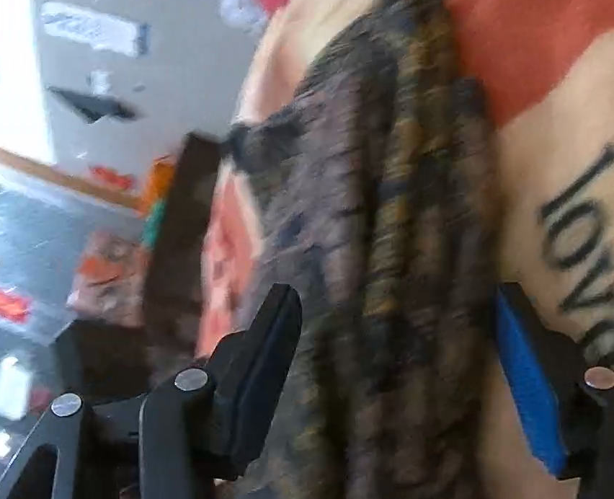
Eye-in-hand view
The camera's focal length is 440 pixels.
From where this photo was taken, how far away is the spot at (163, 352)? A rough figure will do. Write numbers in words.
Two hundred forty-four centimetres
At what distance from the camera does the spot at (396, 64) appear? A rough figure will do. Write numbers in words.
Fifteen centimetres
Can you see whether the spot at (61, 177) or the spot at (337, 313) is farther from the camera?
The spot at (61, 177)
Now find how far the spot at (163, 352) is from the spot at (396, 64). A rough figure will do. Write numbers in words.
Two hundred fifty-four centimetres
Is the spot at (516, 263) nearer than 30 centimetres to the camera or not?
Yes
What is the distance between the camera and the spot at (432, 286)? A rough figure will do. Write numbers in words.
Twelve centimetres
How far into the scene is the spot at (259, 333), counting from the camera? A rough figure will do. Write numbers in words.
Ten centimetres
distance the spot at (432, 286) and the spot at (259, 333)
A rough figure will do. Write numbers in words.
Five centimetres
